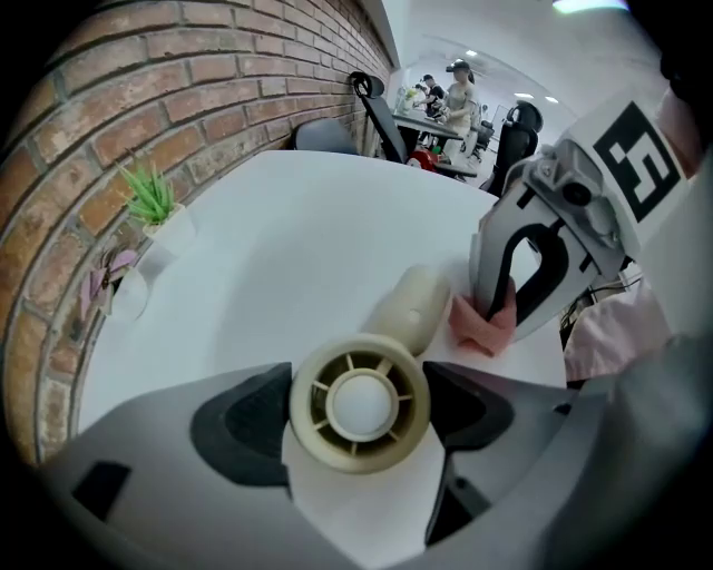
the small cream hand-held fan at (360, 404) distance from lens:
0.072 m
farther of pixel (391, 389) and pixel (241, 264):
pixel (241, 264)
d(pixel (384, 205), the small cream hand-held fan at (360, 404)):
0.224 m
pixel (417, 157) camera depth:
0.848 m
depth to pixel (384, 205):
0.216 m
